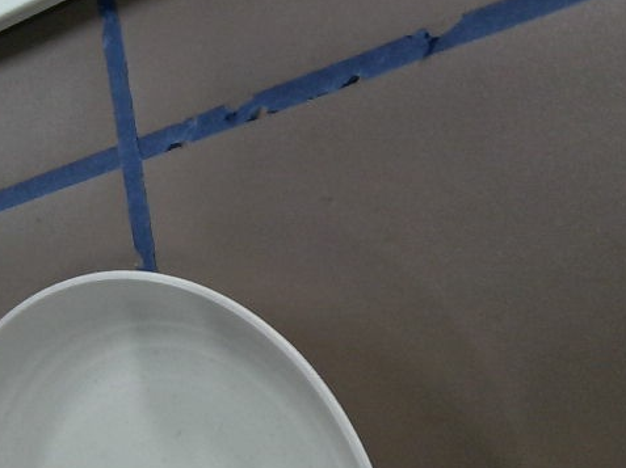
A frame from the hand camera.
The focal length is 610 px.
Input: what depth is the point at (155, 467) at
Answer in meters. Leave out the unit.
Output: 0.225
Input: What's the distance to the point at (612, 224) from the camera position, in meters? Leave out the unit.
Output: 0.178
Input: The point at (588, 168) and the point at (67, 41): how much farther off is the second one, in meters? Leave out the unit.
Output: 0.087
Input: Give the depth of the point at (315, 83) relative to the camera. Answer in meters. Leave out the unit.
Output: 0.221
